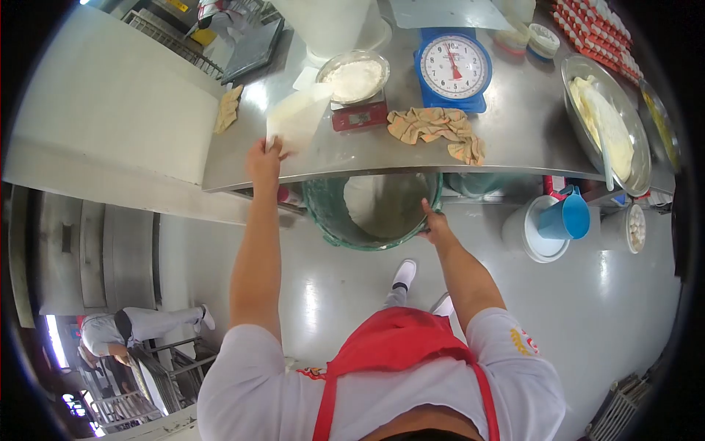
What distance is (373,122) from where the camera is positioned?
1.752ft

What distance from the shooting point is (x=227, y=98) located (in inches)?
29.44

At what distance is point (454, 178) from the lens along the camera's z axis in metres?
1.032

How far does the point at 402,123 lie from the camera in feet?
1.660

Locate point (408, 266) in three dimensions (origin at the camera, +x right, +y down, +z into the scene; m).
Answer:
(0.353, 0.237, 1.214)

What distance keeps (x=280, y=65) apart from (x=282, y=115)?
1.660 feet

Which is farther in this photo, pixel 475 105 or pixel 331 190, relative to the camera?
pixel 331 190

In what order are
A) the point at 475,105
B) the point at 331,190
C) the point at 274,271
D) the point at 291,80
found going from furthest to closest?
the point at 331,190 → the point at 291,80 → the point at 475,105 → the point at 274,271

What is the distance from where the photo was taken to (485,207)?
109.9 centimetres

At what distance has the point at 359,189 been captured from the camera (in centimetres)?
105.3

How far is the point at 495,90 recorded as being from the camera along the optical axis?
1.400 feet

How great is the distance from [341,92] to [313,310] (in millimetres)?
1353

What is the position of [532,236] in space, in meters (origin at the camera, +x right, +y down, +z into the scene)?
(0.826, 0.051, 0.744)

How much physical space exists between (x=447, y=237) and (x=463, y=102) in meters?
0.344

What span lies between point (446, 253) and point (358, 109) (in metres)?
0.423

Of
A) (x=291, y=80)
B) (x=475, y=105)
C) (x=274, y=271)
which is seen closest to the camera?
(x=274, y=271)

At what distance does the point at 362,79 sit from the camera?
479 millimetres

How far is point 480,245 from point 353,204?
2.782 feet

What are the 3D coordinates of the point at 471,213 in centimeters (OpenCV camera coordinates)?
(72.5, -6.5, 114.9)

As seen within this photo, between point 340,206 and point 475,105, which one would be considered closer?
point 475,105

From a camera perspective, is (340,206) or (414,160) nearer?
(414,160)

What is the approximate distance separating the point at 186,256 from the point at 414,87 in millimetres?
2419

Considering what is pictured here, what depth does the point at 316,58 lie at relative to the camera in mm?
618
